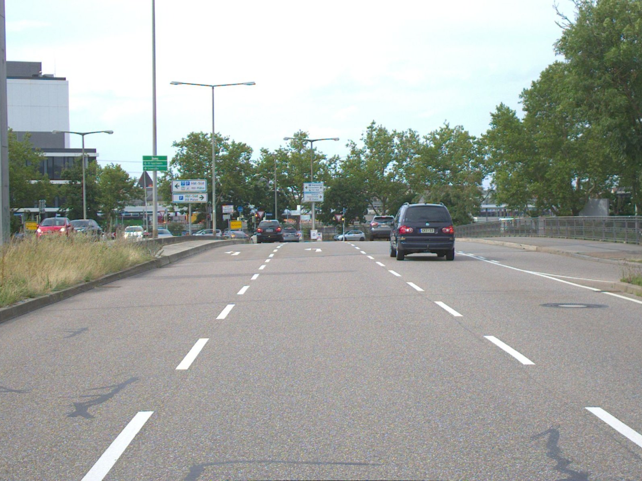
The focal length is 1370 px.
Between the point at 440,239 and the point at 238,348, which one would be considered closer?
the point at 238,348

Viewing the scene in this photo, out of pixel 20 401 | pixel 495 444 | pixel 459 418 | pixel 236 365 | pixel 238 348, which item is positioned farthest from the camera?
pixel 238 348

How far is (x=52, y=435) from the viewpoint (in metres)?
9.46

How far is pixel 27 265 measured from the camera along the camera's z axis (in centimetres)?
2701

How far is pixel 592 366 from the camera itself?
43.6ft

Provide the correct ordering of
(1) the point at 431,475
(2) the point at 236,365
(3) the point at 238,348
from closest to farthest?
(1) the point at 431,475, (2) the point at 236,365, (3) the point at 238,348

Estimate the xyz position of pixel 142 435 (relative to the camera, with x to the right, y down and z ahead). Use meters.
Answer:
(-1.21, 1.32, 9.36)

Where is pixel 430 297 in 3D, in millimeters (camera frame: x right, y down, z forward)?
(1880, 974, 23511)

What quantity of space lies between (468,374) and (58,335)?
6.78 meters

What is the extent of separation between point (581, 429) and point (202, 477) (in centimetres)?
302

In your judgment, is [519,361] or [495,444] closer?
[495,444]

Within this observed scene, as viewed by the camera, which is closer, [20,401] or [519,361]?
[20,401]

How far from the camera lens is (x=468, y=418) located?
9965 mm

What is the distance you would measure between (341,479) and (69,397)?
4172 millimetres

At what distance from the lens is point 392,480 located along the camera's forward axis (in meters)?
7.74

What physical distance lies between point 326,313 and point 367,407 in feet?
31.8

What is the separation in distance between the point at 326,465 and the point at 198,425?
182 centimetres

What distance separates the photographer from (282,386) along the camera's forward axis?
1202cm

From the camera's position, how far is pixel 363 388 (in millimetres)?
11763

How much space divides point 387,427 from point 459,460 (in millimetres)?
1349

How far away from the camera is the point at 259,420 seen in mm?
10052

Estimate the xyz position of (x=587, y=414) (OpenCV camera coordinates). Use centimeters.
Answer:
(198, 129, 1020)

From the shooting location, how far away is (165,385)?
12009 mm
